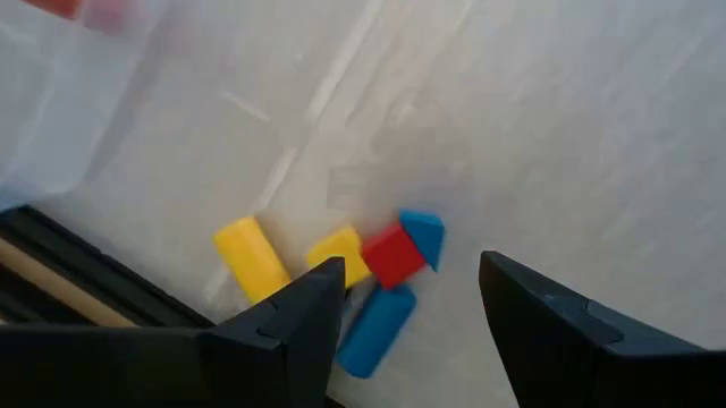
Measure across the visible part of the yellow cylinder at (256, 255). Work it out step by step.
Physical size ~ 2.7 cm
Endpoints: (232, 270), (271, 247)
Apparent size = sqrt((271 - 232)**2 + (270 - 247)**2) = 45 px
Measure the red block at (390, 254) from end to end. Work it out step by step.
Physical size ~ 3.0 cm
Endpoints: (377, 235), (406, 278)
Apparent size = sqrt((406 - 377)**2 + (278 - 235)**2) = 52 px
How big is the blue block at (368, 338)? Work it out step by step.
Physical size ~ 6.4 cm
Endpoints: (349, 372), (401, 285)
Apparent size = sqrt((401 - 349)**2 + (372 - 285)**2) = 101 px
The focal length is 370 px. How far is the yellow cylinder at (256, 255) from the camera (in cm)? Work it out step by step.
Distance from the camera = focal length * physical size / apparent size = 370 * 2.7 / 45 = 22.2 cm
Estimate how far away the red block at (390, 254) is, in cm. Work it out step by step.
Distance from the camera = focal length * physical size / apparent size = 370 * 3.0 / 52 = 21.3 cm
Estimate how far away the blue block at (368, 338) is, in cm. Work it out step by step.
Distance from the camera = focal length * physical size / apparent size = 370 * 6.4 / 101 = 23.4 cm
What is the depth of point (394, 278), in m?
0.215
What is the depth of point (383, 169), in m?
0.237
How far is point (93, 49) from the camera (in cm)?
23.1
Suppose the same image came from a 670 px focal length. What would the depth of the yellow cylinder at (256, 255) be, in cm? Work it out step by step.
Distance from the camera = focal length * physical size / apparent size = 670 * 2.7 / 45 = 40.2 cm
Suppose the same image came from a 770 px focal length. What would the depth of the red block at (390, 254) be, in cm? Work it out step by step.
Distance from the camera = focal length * physical size / apparent size = 770 * 3.0 / 52 = 44.4 cm
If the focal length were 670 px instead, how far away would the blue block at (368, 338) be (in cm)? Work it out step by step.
Distance from the camera = focal length * physical size / apparent size = 670 * 6.4 / 101 = 42.5 cm
